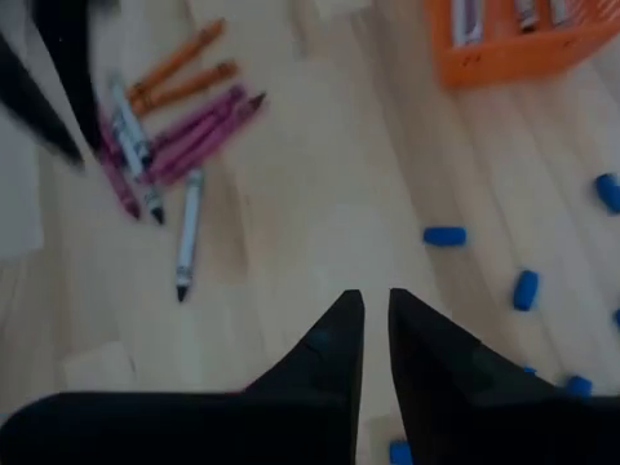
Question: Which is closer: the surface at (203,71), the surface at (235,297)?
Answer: the surface at (235,297)

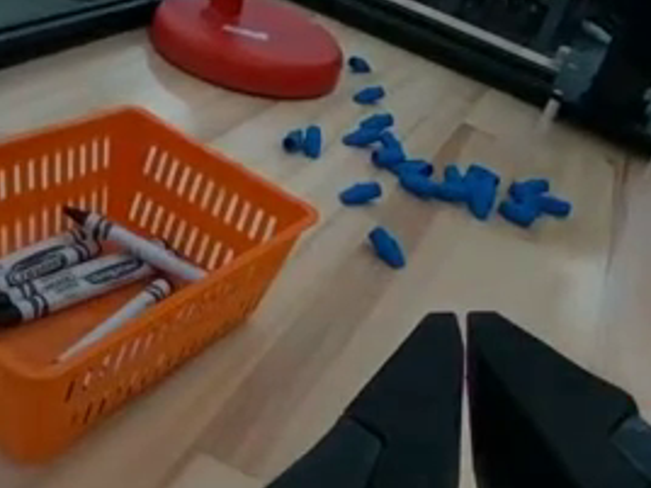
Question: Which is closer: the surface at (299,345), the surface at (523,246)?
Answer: the surface at (299,345)

